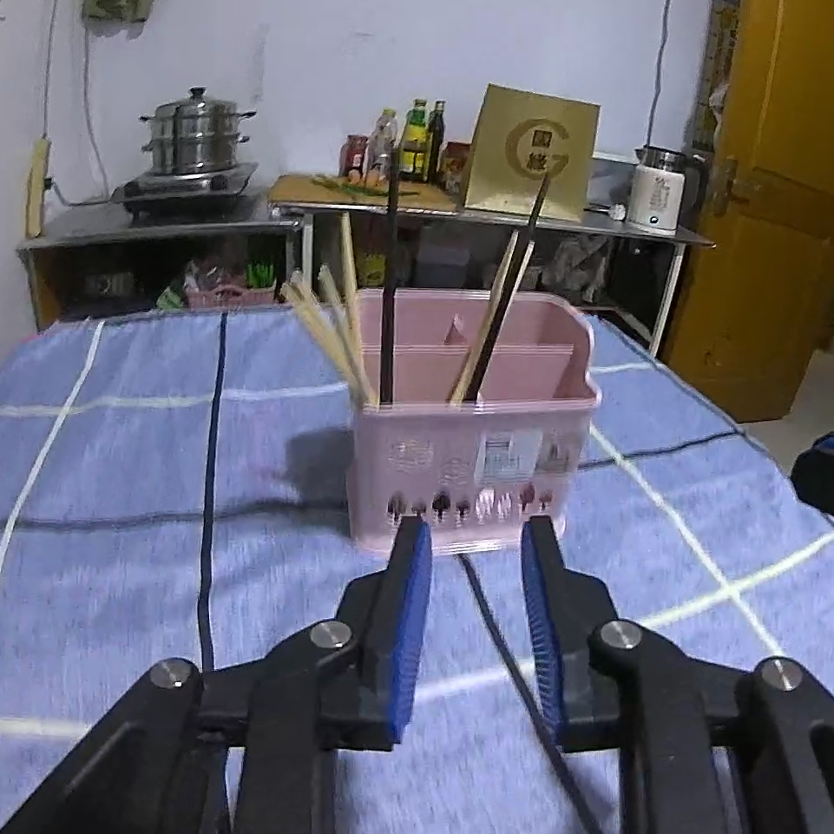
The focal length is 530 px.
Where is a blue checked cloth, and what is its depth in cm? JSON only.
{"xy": [45, 581], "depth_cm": 23.8}
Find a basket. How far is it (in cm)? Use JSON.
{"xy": [479, 467], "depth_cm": 31.4}
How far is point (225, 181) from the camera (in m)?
1.04
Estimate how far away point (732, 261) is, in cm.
155.3
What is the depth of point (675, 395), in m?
0.57
